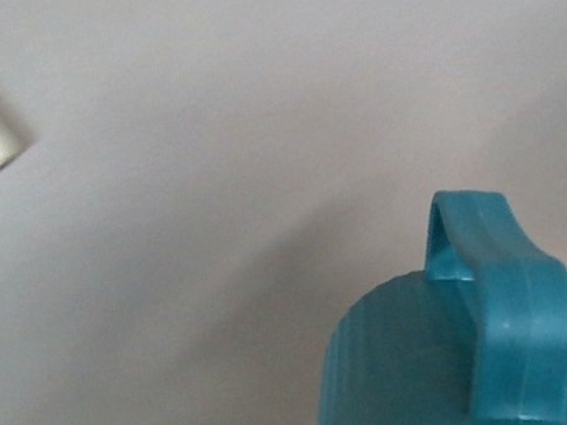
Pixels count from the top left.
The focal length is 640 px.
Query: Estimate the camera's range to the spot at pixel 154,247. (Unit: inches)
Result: 12.6
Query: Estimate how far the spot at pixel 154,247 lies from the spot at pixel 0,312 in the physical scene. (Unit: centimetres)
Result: 8.7
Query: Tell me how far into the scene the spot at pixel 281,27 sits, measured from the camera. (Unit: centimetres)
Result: 28.3
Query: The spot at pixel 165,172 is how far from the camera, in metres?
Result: 0.306
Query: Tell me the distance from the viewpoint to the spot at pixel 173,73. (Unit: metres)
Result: 0.291
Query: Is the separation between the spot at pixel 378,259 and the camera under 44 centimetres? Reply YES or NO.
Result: YES
